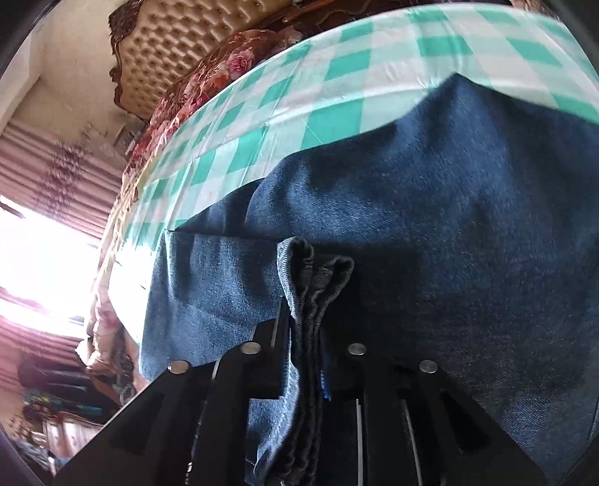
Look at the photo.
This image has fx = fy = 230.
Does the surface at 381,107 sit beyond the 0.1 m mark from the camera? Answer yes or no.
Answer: yes
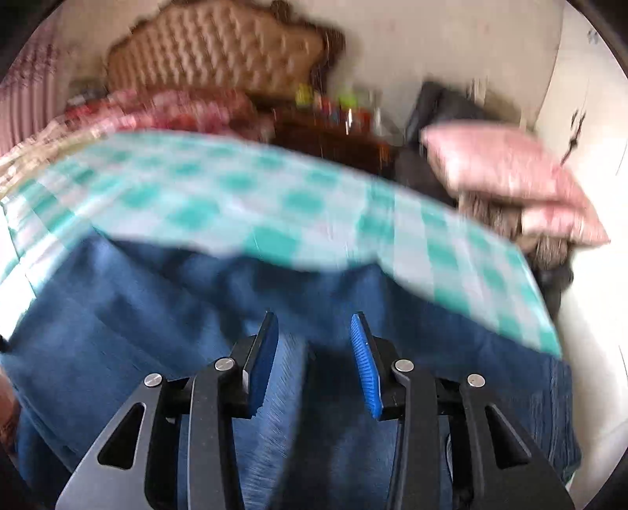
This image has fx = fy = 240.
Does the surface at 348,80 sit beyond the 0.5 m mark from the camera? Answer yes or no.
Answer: yes
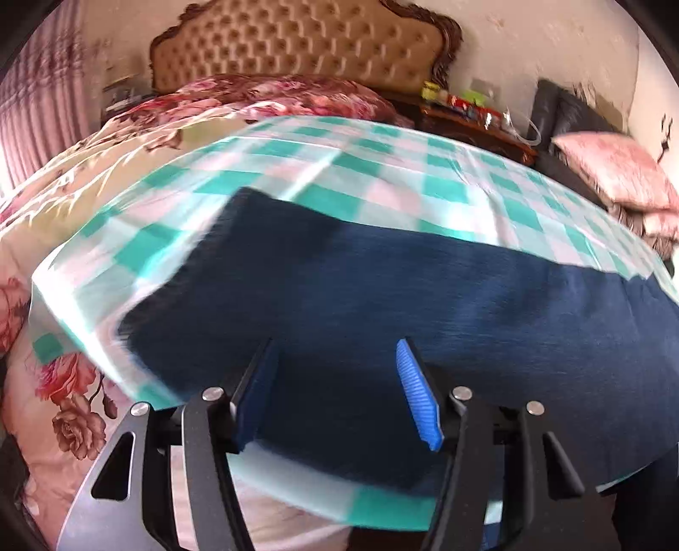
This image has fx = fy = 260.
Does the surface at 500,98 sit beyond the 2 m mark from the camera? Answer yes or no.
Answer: no
